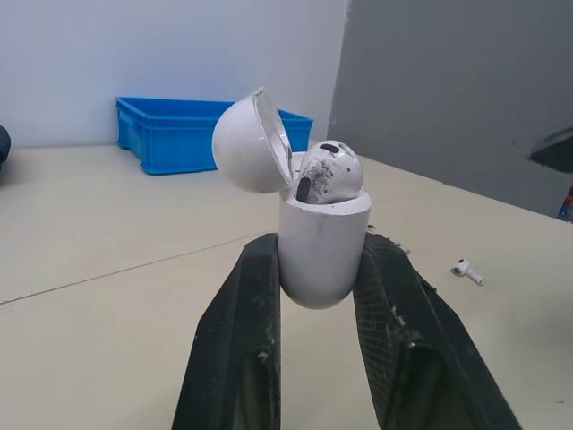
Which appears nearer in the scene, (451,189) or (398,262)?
(398,262)

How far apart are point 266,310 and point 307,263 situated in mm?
17

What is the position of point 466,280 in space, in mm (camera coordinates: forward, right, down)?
(323, 165, 59)

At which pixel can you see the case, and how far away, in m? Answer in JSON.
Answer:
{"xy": [322, 241], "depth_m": 0.073}

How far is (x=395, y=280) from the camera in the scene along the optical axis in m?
0.069

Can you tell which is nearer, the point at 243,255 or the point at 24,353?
the point at 243,255

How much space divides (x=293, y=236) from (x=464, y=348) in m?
0.038

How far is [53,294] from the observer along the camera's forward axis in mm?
243

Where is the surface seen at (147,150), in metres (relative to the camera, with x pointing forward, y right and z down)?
(0.473, -0.189, -0.089)

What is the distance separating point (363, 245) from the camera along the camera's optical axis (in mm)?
81

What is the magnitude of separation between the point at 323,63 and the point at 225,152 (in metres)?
0.855

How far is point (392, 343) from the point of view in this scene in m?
0.062

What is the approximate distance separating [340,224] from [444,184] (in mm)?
654

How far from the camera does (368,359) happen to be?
7.4cm

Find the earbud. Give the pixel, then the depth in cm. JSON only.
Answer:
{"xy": [467, 271], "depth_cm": 32.9}

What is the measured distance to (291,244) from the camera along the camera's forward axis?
77 mm

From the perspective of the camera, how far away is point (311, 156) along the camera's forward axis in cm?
7.5

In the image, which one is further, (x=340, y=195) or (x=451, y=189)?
(x=451, y=189)

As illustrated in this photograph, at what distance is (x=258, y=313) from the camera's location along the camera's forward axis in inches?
2.46
